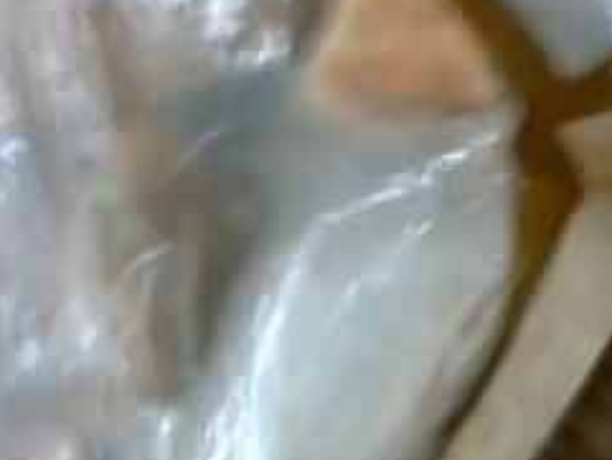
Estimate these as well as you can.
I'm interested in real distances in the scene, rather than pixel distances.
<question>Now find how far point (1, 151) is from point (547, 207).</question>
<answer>8.5 cm.</answer>
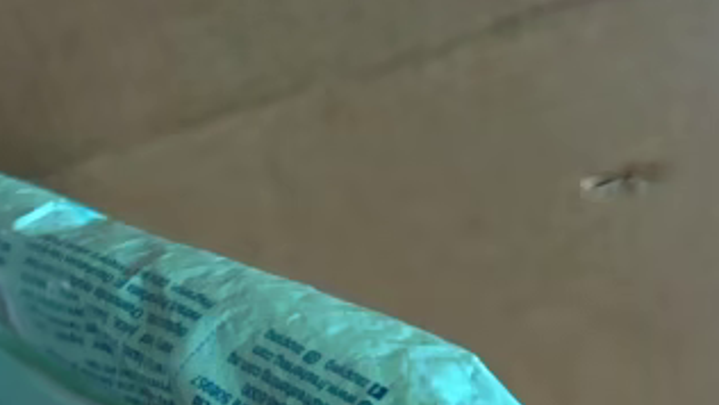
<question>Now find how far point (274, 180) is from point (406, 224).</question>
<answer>3.7 cm.</answer>
